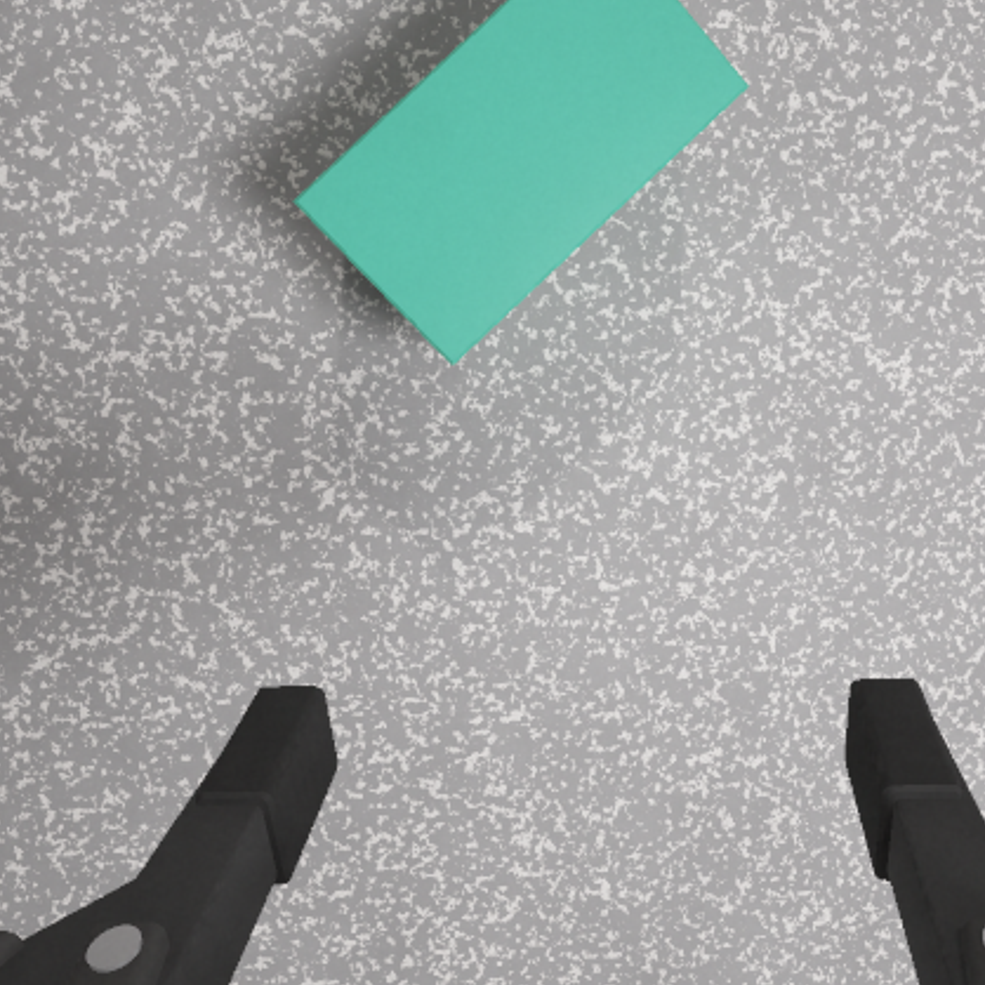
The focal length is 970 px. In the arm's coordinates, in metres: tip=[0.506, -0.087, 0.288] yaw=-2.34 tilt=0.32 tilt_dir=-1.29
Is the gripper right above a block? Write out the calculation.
Block: at (524, 140)
Where the gripper would land: (532, 481)
Offset right in the picture: about -0.001 m
Offset up in the picture: about 0.094 m
Picture right, in the arm's axes = (cos(yaw), sin(yaw)) = (cos(-2.34), sin(-2.34)) = (-0.696, -0.718)
Picture up, in the arm's axes = (-sin(yaw), cos(yaw)) = (0.718, -0.696)
Move = offset right * picture right + offset up * picture up = -0.001 * (-0.696, -0.718) + 0.094 * (0.718, -0.696) = (0.068, -0.065) m
Goal = tip + move = (0.506, -0.087) + (0.068, -0.065) = (0.574, -0.152) m
Length of the move = sqrt(0.068^2 + (-0.065)^2) = 0.094 m
Lined up (within 0.02 m)? 0.094 >= 0.02, so no
